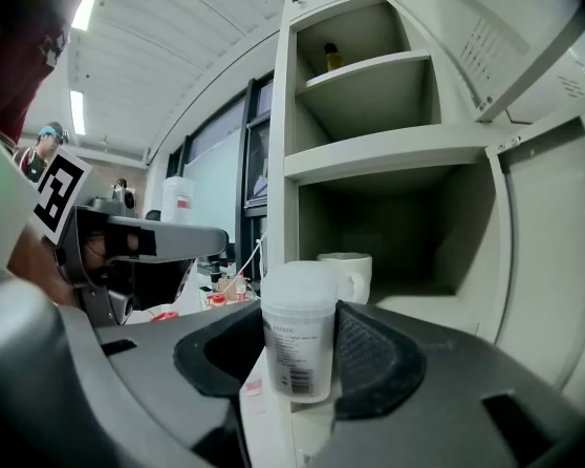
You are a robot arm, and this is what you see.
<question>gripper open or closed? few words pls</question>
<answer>Closed around an object</answer>
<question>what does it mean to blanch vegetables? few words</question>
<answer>Boil briefly, then chill in ice water</answer>
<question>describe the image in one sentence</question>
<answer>A wide-angle view of a gripper holding a white lidded container with a barcode label, in front of an open pale cabinet in a bright room with a row of windows.</answer>
<question>Which object has the greater depth, the point at (382, 156) or the point at (193, 291)?</question>
<answer>point at (193, 291)</answer>
<question>Tell me how far into the scene the translucent lidded container at (298, 339) sits, measured from the camera. In inches, please.</question>
<answer>3.2</answer>
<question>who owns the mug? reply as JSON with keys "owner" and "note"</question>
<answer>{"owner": null, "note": "can't tell who owns the mug from a photo"}</answer>
